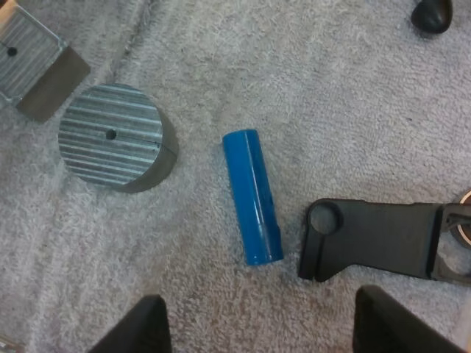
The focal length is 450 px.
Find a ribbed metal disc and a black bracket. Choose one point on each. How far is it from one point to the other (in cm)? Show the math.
Ribbed metal disc: pixel (110, 144), depth ≈ 20.5 cm
Black bracket: pixel (376, 240), depth ≈ 20.6 cm
Gap in the image plane ≈ 12.9 cm
Depth gap = 20.6 - 20.5 = 0.1 cm
Total distance = √(gap in the image plane² + depth gap²) = √(12.9² + 0.1²) = 12.9 cm
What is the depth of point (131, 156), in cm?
20.4
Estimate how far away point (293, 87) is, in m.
0.231
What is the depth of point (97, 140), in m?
0.206
